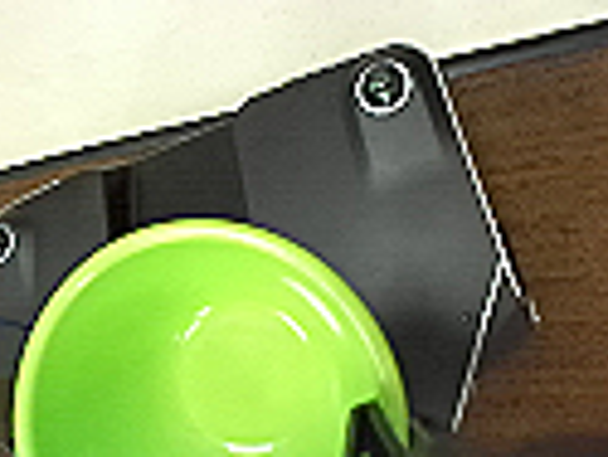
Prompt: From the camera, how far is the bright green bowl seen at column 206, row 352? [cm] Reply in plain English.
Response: The bright green bowl seen at column 206, row 352 appears at a camera distance of 18.9 centimeters.

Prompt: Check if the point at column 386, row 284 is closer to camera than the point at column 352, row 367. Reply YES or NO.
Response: NO

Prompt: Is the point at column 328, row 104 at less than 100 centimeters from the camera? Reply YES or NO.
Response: YES

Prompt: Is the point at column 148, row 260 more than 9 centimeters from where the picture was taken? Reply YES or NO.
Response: YES

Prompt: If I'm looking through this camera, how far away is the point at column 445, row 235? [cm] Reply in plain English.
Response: In camera coordinates, the point at column 445, row 235 has a depth of 38.7 centimeters.

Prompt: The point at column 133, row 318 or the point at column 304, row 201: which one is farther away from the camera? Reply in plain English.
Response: Measured from the camera, the farther of the point at column 133, row 318 and the point at column 304, row 201 is the point at column 304, row 201.

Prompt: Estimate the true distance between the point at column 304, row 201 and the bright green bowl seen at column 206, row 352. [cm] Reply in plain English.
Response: The distance of the point at column 304, row 201 from the bright green bowl seen at column 206, row 352 is about 27.2 centimeters.

